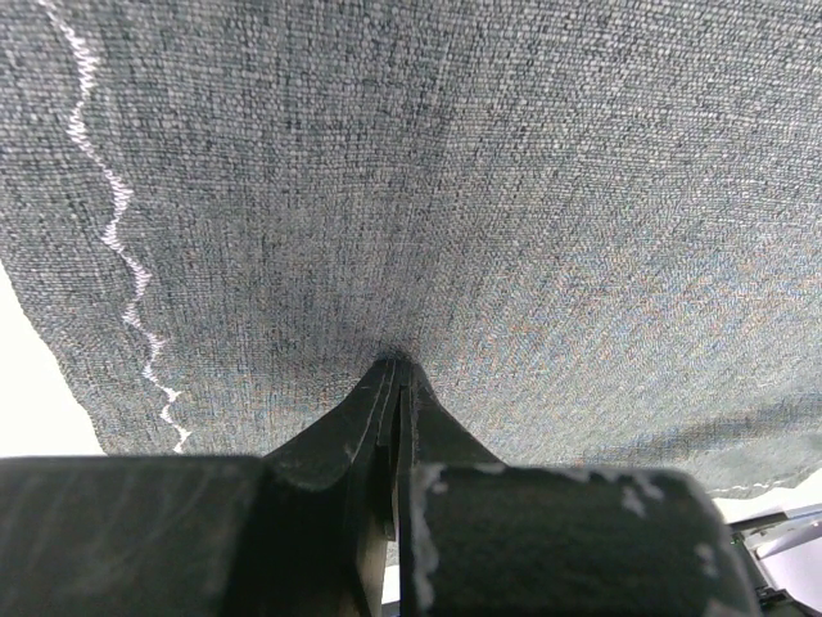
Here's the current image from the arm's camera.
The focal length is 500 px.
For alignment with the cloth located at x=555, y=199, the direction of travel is right.
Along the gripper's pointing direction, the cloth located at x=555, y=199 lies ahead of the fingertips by 0.2in.
